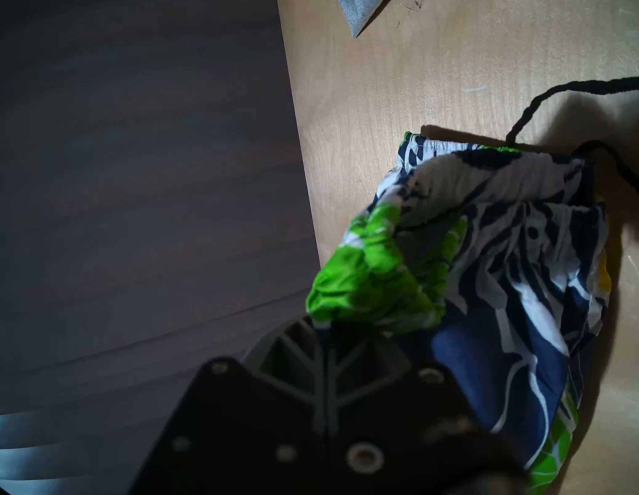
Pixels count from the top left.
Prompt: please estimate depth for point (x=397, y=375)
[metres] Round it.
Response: It's roughly 0.07 m from the lens.

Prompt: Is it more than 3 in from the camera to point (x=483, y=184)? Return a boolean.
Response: True

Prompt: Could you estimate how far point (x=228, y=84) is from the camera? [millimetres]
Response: Estimated at 818 mm.

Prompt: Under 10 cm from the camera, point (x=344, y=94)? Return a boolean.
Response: False

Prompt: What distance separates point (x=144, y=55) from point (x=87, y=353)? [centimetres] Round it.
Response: Estimated: 95 cm.

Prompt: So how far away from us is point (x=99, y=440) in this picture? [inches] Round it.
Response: 40 in, roughly.

